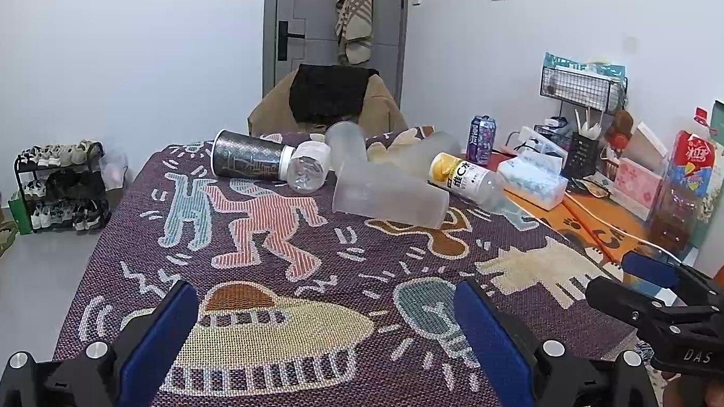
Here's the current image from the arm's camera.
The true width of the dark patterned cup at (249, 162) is 2.8 inches.
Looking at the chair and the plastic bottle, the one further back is the chair.
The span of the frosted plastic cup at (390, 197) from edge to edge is 3.0 inches.
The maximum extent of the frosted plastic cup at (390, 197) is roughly 6.1 inches.
